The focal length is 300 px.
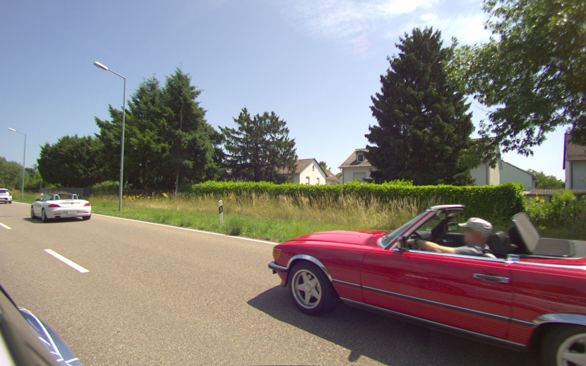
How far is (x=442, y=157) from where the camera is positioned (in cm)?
2272

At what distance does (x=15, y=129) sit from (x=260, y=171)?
1228 inches

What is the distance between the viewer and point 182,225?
12.0m

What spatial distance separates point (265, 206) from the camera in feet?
49.7

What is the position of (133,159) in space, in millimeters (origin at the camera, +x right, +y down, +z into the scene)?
(-16971, -2333, 33299)

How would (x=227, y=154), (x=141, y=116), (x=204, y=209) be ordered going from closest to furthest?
1. (x=204, y=209)
2. (x=141, y=116)
3. (x=227, y=154)

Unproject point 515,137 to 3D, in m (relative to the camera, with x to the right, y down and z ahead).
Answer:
(7.92, -1.52, 10.63)

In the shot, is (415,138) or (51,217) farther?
(415,138)

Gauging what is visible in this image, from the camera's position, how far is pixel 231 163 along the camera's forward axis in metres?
47.5

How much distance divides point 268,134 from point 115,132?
853 inches

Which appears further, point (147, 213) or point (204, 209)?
point (204, 209)

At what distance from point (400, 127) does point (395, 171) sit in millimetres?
3871

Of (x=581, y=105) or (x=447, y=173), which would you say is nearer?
(x=581, y=105)

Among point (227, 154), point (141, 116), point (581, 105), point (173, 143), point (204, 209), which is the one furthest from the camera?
point (227, 154)

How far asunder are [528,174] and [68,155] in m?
81.8

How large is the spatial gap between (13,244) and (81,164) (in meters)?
51.7

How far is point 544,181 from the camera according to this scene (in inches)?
3075

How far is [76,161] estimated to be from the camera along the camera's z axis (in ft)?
167

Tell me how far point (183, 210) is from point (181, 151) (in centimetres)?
1807

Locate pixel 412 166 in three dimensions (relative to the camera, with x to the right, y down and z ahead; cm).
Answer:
(940, -113, 2315)

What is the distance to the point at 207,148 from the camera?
3181cm

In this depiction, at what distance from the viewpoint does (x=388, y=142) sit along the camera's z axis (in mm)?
25458

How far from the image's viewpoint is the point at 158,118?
108ft
